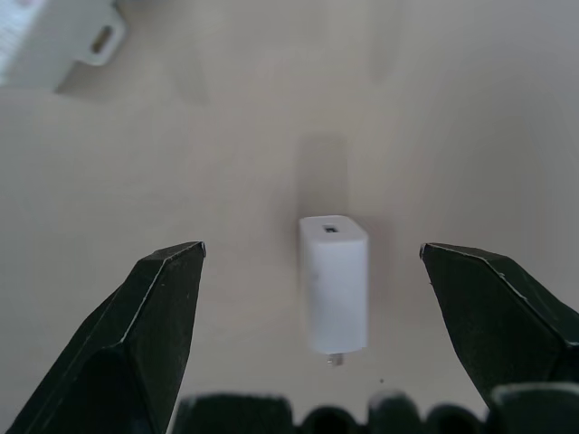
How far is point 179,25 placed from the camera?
0.451 feet

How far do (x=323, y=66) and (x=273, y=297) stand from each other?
0.106 meters

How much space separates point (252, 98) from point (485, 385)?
12.6cm

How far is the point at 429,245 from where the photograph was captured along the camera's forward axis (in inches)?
3.98

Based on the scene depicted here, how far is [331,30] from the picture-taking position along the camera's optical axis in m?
0.146

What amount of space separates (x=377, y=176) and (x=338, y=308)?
2.54 inches

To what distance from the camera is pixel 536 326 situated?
63mm

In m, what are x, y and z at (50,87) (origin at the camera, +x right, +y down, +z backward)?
(-0.089, -0.049, -0.133)

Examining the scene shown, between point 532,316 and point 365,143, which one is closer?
point 532,316

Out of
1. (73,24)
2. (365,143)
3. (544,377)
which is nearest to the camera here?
(544,377)

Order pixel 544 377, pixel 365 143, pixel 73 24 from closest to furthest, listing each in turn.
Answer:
pixel 544 377
pixel 73 24
pixel 365 143

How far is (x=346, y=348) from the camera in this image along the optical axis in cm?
13.8

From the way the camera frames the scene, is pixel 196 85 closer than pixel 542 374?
No

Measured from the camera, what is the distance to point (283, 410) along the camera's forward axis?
0.054 meters

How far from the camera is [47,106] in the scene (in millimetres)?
137

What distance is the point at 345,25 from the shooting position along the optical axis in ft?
0.480

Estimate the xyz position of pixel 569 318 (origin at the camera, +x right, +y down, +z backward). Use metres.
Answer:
(0.050, 0.018, -0.063)

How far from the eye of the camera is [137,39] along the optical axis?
136mm

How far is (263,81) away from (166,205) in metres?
0.067

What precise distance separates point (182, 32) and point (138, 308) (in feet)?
0.383

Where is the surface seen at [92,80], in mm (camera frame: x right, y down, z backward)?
(-75, -53, -137)

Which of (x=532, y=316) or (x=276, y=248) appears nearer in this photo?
(x=532, y=316)
